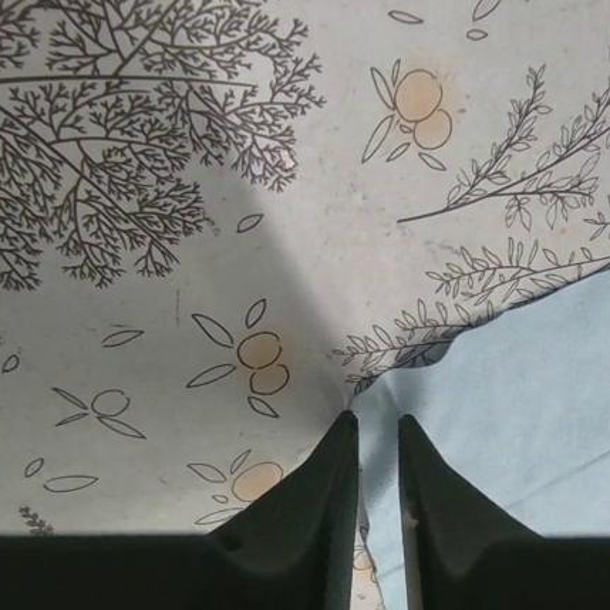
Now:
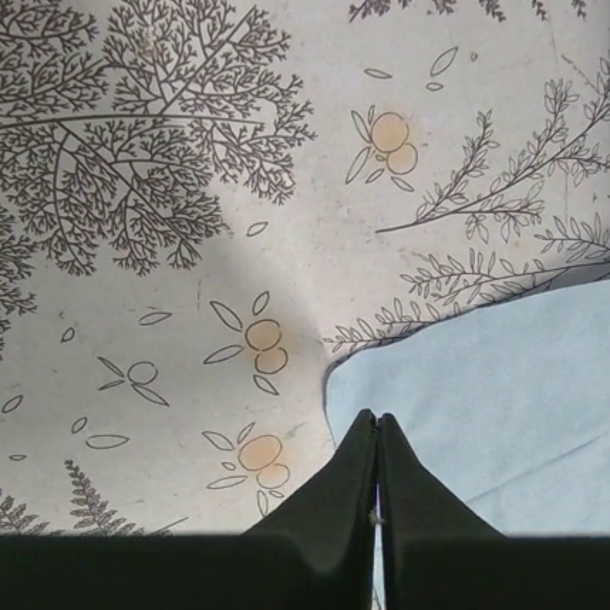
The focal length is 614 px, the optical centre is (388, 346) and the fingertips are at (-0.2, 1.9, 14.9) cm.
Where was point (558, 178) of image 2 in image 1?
out of view
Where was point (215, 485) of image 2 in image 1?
[205, 520]
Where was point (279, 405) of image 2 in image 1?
[279, 429]
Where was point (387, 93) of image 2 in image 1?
[417, 43]
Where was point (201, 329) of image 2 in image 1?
[181, 347]
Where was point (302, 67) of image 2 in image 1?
[306, 8]
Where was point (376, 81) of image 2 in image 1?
[403, 28]
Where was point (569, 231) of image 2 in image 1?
out of view
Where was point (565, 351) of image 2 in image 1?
[599, 347]
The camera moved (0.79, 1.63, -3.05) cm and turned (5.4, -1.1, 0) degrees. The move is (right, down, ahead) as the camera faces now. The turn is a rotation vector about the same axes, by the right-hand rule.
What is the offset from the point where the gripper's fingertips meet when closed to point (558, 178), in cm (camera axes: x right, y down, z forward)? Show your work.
In image 1: out of view, so can't triangulate
Depth by eye ~ 17.9 cm
Right of the camera = (x - centre x) * depth / focal length = (558 - 388) * 17.9 / 614 = 5.0 cm
Down from the camera = (y - centre y) * depth / focal length = (178 - 346) * 17.9 / 614 = -4.9 cm
Offset = (right, down, depth) - fingertips = (5.0, -4.9, 17.9) - (-0.2, 1.9, 14.9) = (5.2, -6.8, 3.0) cm
Between the fingers? no
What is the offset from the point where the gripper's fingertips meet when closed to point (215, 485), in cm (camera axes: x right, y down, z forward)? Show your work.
In image 1: (205, 520)
Lens distortion: small
Corrected for the turn = (205, 520) rotated by (-5.4, 1.1, 0) degrees = (212, 583)
Shift in y = 583 - 485 = 98 px
Pixels from centre = 583 - 346 = 237 px
Depth = (focal length * move down - pixels from centre * move ahead) / shift = (614 * 1.63 - 237 * (-3.05)) / 98 = (1000.82 - (-722.85)) / 98 = 1723.67 / 98 = 17.6 cm
Right of the camera = (x - centre x) * depth / focal length = (215 - 388) * 17.6 / 614 = -5.0 cm
Down from the camera = (y - centre y) * depth / focal length = (485 - 346) * 17.6 / 614 = 4.0 cm
Offset = (right, down, depth) - fingertips = (-5.0, 4.0, 17.6) - (-0.2, 1.9, 14.9) = (-4.8, 2.1, 2.7) cm
Between the fingers? no
